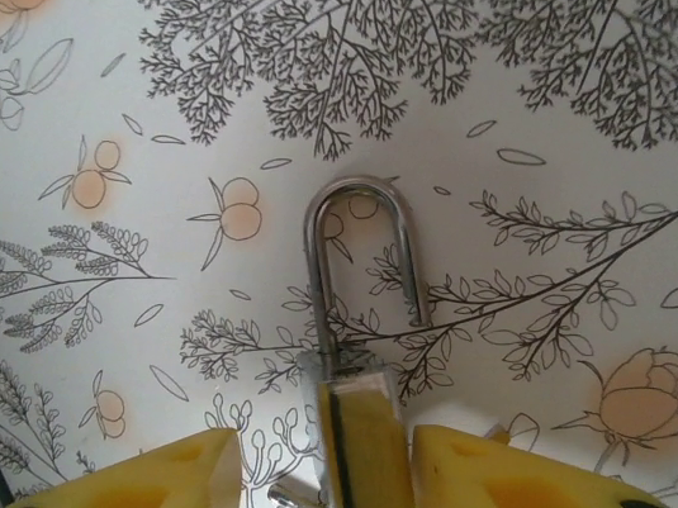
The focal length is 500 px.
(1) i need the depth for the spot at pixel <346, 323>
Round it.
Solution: 11 cm.
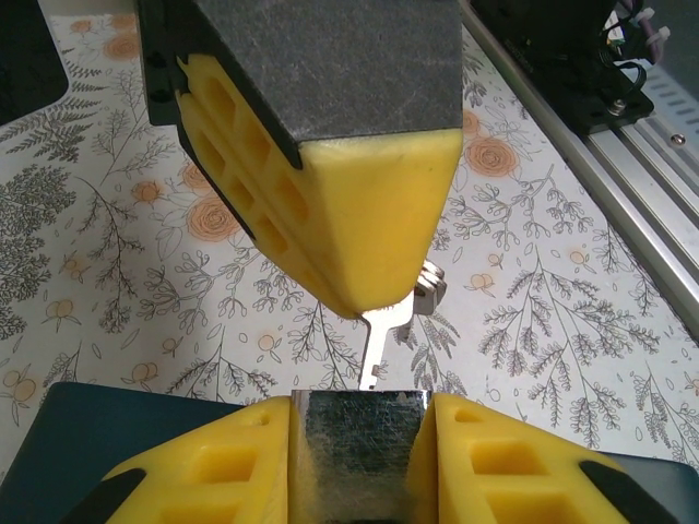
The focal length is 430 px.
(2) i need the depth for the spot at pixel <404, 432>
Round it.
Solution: 8 cm.
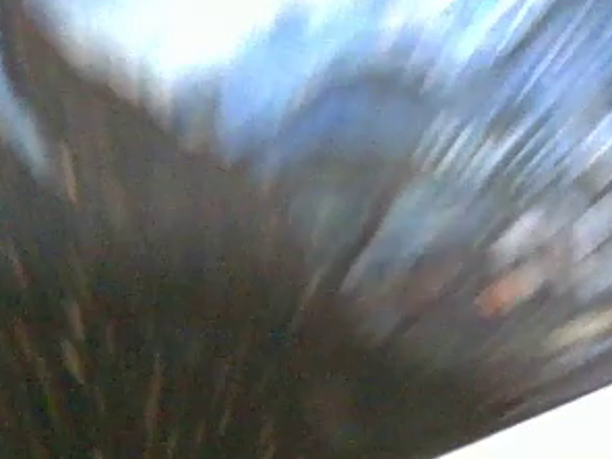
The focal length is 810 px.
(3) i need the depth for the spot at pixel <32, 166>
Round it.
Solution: 7 cm.
